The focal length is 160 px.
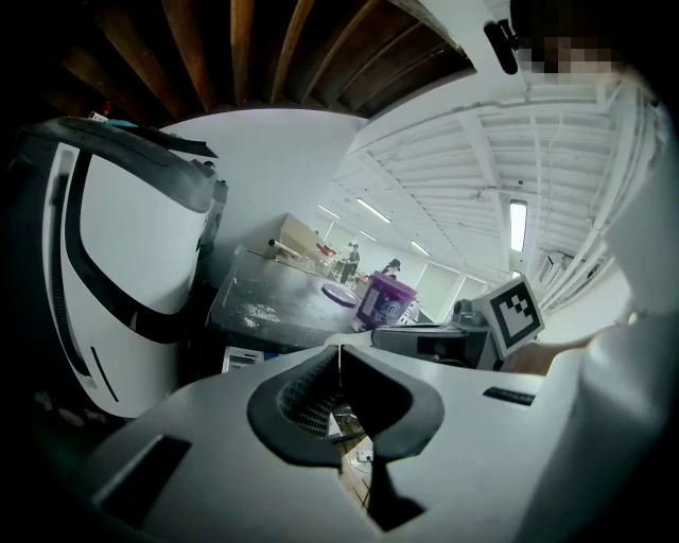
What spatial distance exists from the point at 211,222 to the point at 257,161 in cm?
73.5

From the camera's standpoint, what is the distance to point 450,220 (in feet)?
9.353

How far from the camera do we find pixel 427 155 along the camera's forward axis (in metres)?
1.667

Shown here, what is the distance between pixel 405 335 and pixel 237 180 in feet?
5.335

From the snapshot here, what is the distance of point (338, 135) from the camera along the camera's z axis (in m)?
1.427

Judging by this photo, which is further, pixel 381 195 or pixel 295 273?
pixel 381 195

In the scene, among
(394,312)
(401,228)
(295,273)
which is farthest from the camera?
(401,228)

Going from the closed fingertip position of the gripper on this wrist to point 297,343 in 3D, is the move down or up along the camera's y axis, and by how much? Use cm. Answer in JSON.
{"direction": "down", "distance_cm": 7.5}

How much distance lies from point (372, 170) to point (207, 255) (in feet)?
8.334

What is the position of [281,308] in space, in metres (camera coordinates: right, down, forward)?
(-0.126, 0.089, 0.341)

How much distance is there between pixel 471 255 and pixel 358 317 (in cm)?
492.5

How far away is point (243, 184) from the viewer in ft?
3.955

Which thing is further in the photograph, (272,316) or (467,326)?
(272,316)

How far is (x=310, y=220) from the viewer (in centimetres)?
168.3

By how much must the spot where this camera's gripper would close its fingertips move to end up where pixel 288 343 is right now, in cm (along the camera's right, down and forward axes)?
(-9.0, 7.0, 13.4)

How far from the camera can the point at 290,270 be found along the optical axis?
655mm

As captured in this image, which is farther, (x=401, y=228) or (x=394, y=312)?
(x=401, y=228)

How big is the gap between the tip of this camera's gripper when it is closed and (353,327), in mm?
336

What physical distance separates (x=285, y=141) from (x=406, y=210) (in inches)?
121.28

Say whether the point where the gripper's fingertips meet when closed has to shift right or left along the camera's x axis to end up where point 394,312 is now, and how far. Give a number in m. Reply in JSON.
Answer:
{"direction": "right", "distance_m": 0.162}

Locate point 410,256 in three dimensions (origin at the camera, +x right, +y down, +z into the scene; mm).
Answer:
(2736, -461, 5768)

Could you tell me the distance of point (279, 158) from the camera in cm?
126.3

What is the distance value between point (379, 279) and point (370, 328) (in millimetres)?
153

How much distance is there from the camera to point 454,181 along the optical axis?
182.2 centimetres

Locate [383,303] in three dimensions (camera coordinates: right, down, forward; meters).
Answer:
(0.136, 0.106, 0.460)

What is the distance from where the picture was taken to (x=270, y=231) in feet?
4.908

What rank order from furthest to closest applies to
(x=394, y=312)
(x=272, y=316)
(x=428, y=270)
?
(x=428, y=270) > (x=394, y=312) > (x=272, y=316)
